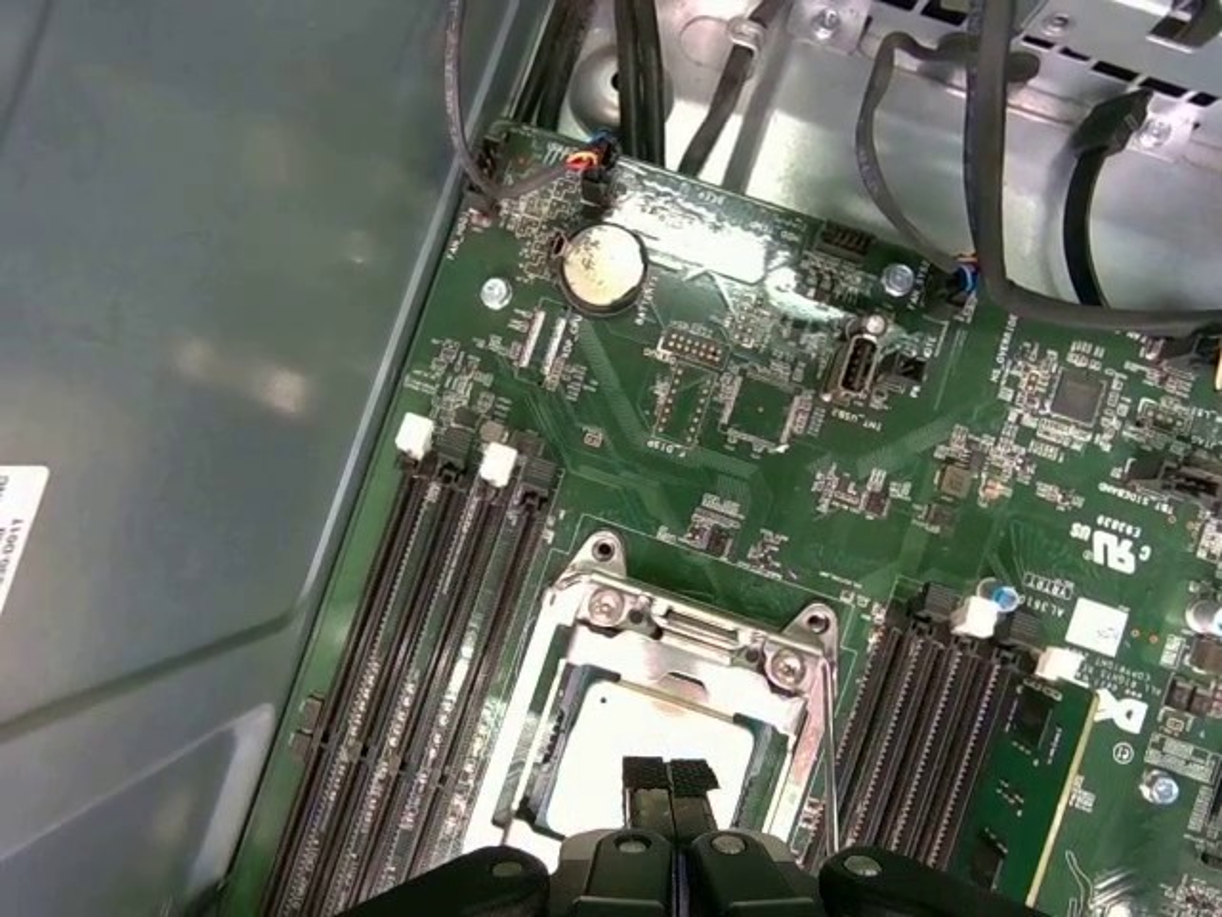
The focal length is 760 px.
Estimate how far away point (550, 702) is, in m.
0.181
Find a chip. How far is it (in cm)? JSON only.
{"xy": [1079, 392], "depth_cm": 18.7}
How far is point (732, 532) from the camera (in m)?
0.188
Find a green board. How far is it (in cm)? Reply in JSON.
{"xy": [760, 495], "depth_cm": 18.8}
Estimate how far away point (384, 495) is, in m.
0.188
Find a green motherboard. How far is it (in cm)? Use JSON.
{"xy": [799, 425], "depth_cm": 18.8}
